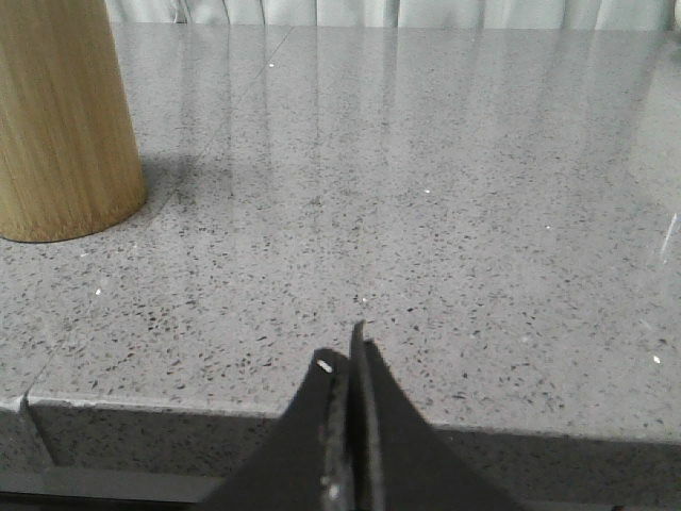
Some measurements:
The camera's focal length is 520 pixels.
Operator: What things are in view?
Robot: A tan wood-look cylinder, a speckled grey stone countertop, a tiled wall behind it and a dark gripper.
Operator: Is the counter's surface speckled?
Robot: Yes, it's speckled.
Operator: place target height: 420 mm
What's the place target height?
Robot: The place target height is 420 mm.
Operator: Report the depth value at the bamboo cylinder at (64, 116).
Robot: 23.7 centimeters or so.
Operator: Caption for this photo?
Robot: Gripper at a speckled countertop
